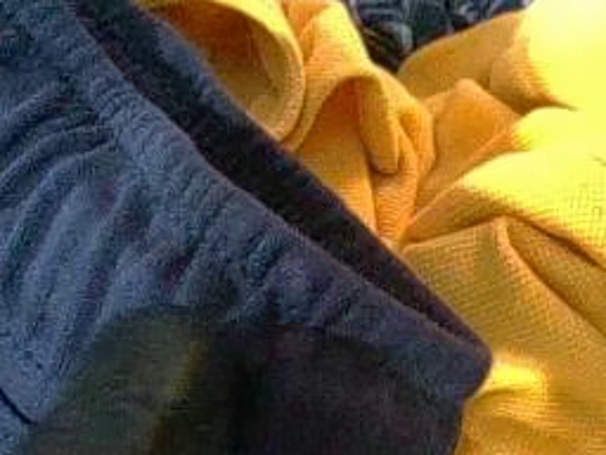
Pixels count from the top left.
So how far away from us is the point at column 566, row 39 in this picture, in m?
Approx. 0.189 metres.
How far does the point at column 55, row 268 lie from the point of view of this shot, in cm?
Approx. 11.3 centimetres.
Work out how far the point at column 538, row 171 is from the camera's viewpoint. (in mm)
Approx. 155 millimetres.
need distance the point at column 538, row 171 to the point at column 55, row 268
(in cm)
Approx. 8.0 centimetres.
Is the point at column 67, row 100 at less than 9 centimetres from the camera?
No.
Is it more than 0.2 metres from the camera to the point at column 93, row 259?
No.
